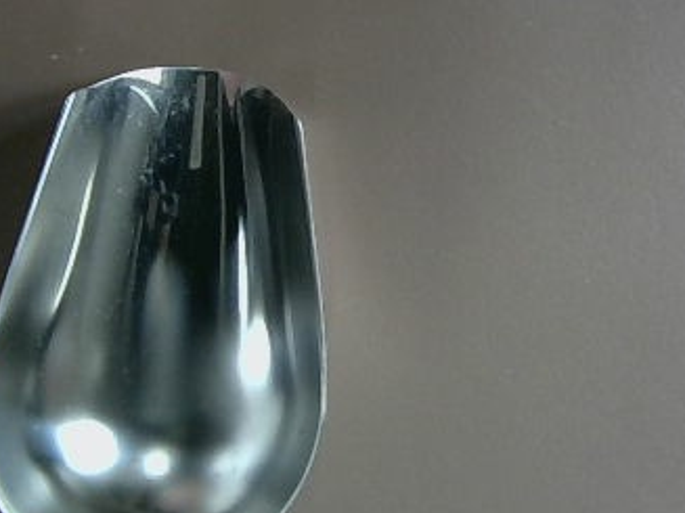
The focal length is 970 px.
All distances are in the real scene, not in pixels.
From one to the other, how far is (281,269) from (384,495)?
0.090 meters

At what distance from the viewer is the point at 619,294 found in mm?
323

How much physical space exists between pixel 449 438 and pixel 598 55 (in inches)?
5.42

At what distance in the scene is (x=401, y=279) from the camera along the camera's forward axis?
0.323 m

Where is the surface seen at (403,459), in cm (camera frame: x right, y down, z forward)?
(2.1, 6.8, 33.3)

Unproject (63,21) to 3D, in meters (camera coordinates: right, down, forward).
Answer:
(-0.089, -0.075, 0.310)

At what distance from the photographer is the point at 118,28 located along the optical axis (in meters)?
0.310

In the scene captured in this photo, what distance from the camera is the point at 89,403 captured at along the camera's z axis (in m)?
0.299

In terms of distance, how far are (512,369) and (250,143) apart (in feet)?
0.380

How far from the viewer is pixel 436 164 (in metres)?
0.317

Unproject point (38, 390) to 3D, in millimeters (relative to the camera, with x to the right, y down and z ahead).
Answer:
(-88, 39, 296)

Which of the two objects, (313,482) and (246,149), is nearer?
(246,149)

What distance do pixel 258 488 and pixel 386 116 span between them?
0.400 ft

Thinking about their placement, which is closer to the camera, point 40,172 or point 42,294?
point 42,294

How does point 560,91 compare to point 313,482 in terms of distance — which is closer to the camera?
point 560,91

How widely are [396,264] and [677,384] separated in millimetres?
105

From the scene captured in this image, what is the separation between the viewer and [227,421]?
30.3cm

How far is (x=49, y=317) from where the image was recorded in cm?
29.5

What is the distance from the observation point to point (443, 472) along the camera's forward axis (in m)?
0.334

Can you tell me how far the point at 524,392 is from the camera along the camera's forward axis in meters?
0.329

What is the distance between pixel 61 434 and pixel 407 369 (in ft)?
0.358
